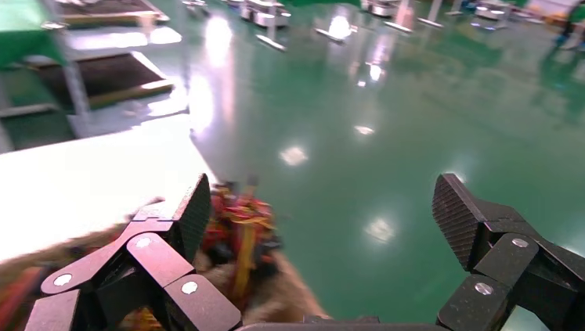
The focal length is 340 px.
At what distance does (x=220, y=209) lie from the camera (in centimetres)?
42.4

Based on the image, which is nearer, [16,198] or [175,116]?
[16,198]

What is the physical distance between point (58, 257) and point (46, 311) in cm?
38.0

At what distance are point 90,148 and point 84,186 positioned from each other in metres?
0.15

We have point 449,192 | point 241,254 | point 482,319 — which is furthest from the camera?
point 241,254

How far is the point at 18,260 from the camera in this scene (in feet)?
1.22

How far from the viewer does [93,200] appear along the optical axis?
2.451ft

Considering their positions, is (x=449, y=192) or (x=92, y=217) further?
(x=92, y=217)

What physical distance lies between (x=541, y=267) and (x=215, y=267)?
14.85 inches

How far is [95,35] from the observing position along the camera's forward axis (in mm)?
1324

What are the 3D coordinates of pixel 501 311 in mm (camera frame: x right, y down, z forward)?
(46, 32, 74)

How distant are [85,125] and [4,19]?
41.9cm

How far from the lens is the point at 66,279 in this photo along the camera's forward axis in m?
0.09

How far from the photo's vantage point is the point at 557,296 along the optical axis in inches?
3.51

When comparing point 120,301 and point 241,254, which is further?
point 241,254

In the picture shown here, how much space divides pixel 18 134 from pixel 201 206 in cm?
209.0

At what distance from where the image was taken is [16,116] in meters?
1.84

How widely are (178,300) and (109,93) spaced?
62.84 inches

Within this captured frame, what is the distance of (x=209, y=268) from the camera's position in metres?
0.42

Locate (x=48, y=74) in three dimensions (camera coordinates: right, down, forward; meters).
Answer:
(-1.071, -0.400, 1.506)

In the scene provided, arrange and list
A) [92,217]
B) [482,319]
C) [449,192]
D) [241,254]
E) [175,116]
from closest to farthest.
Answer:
[482,319]
[449,192]
[241,254]
[92,217]
[175,116]

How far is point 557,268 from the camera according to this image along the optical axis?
91 millimetres

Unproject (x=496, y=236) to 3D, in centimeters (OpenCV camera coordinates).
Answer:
(6.3, 2.2, 10.4)
